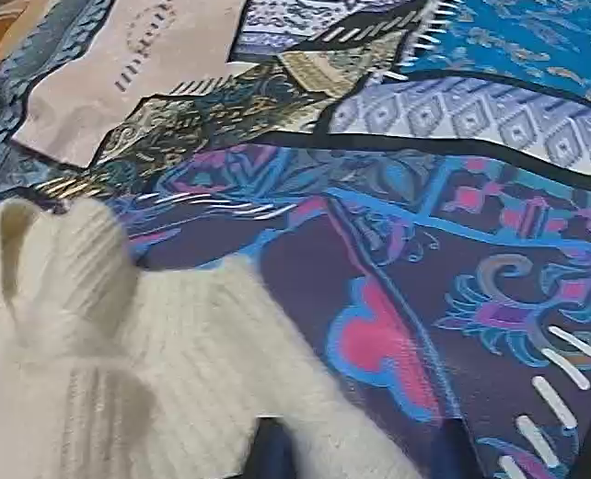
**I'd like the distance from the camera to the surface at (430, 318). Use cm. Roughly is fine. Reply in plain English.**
From the viewpoint of this photo, the surface at (430, 318) is 14 cm away.

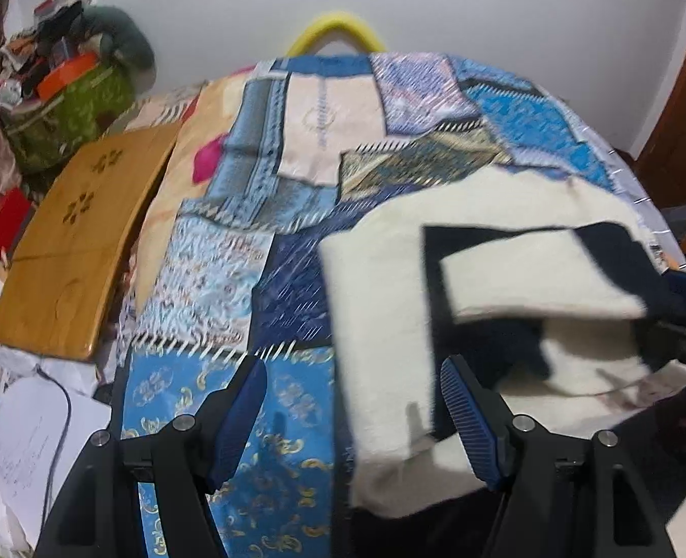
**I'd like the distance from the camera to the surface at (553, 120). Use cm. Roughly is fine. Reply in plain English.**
From the viewpoint of this photo, the surface at (553, 120) is 47 cm away.

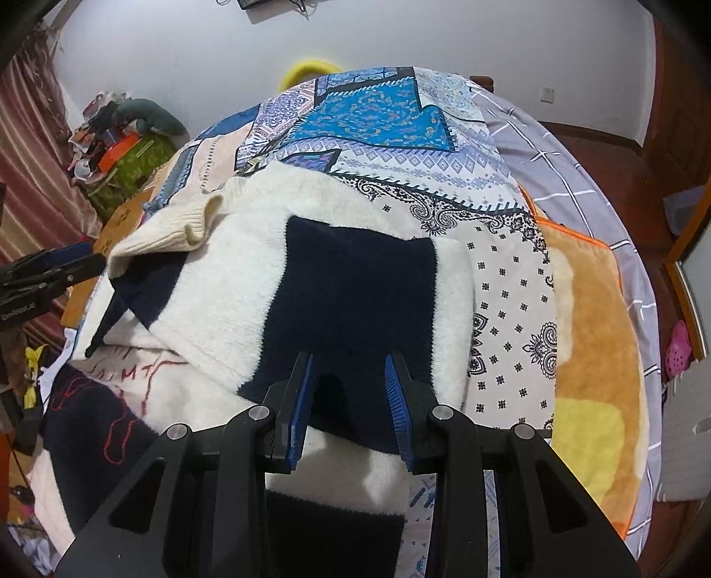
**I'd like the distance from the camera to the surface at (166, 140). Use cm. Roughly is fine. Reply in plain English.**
From the viewpoint of this photo, the surface at (166, 140) is 127 cm away.

